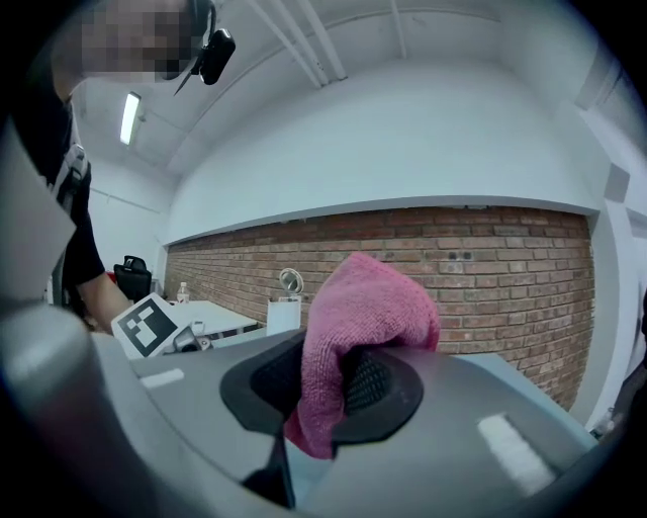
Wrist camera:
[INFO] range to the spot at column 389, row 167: 62.5cm
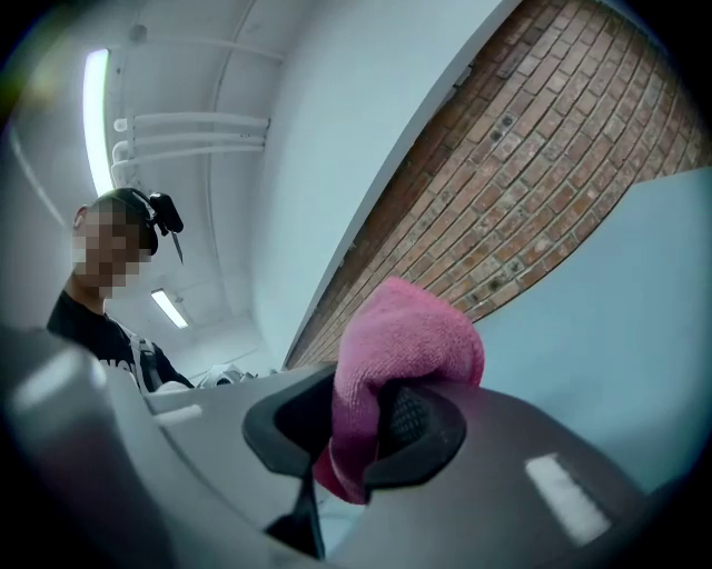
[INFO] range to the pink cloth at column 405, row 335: 7.9cm
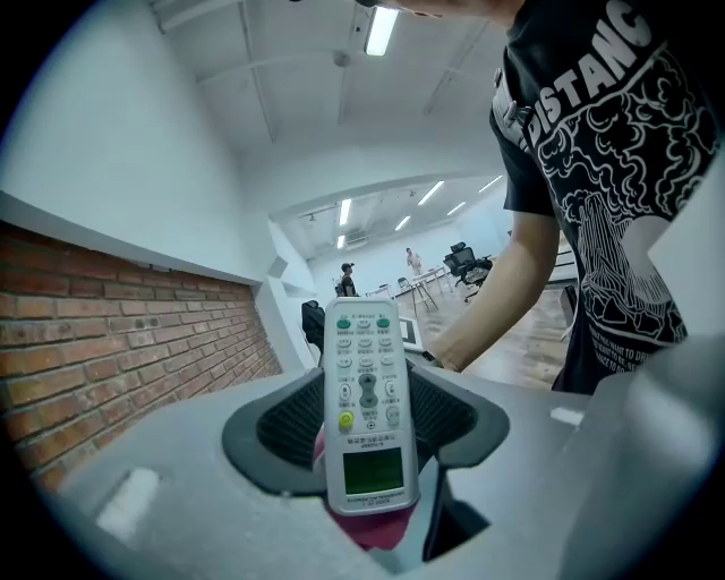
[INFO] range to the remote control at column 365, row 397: 7.9cm
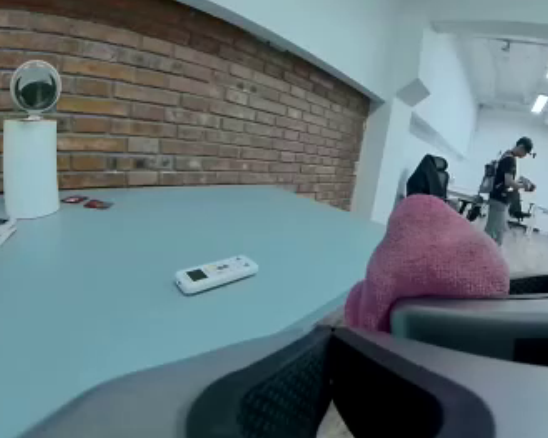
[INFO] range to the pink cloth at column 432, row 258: 9.4cm
